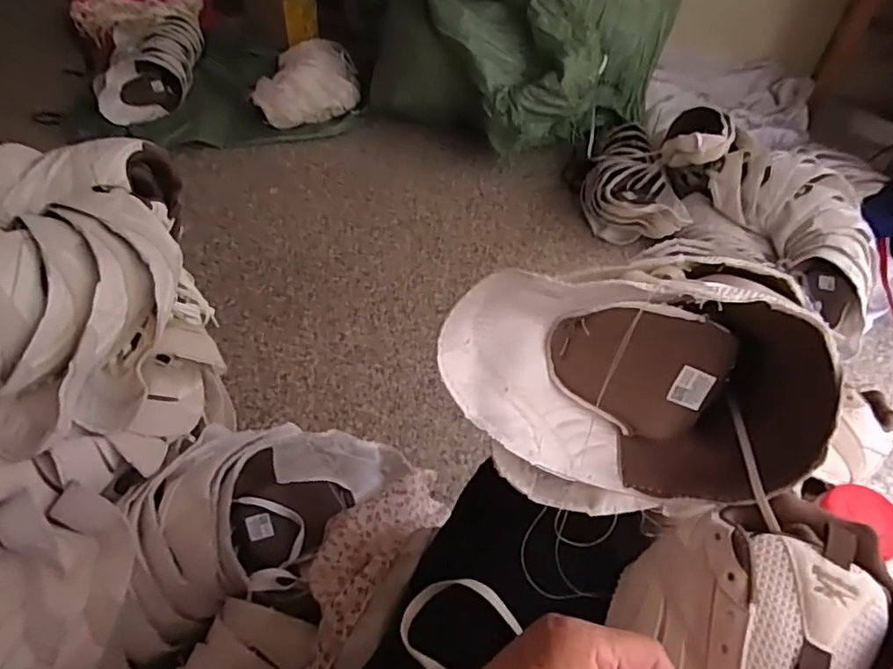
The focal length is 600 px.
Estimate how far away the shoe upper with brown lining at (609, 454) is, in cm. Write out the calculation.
Edge pixels: (439, 372), (843, 385)
Actual size ≈ 25.6 cm
Size in the image = sqrt((843 - 439)^2 + (385 - 372)^2) = 404 px
Distance = focal length * actual size / size in the image = 600 * 25.6 / 404 = 38.0 cm
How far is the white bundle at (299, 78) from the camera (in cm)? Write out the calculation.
Edge pixels: (253, 103), (354, 66)
Actual size ≈ 27.4 cm
Size in the image = sqrt((354 - 253)^2 + (103 - 66)^2) = 108 px
Distance = focal length * actual size / size in the image = 600 * 27.4 / 108 = 152.2 cm
